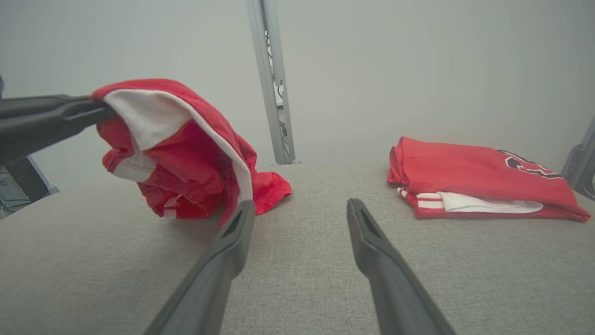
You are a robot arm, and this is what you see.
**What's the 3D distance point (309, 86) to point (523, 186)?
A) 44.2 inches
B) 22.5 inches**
B

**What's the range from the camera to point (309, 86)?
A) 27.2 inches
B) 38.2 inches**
A

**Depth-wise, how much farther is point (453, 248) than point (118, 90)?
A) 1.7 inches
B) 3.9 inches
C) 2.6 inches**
B

